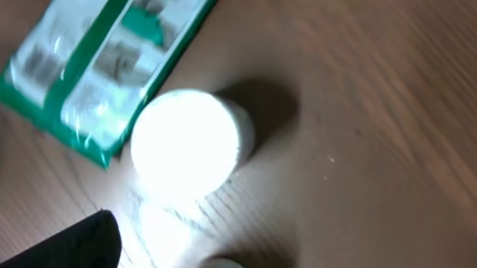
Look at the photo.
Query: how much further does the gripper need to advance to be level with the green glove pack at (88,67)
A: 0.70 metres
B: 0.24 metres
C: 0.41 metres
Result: B
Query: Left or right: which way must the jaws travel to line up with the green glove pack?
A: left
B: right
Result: A
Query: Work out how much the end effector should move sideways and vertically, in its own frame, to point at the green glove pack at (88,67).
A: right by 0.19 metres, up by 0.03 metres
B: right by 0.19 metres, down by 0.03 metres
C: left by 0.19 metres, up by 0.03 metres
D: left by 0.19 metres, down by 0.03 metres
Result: D
